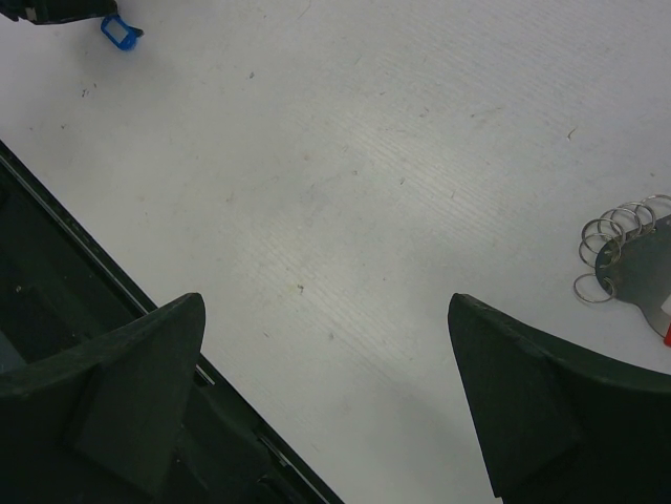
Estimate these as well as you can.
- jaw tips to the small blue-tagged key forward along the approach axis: 34.4 cm
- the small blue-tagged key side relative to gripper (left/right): left
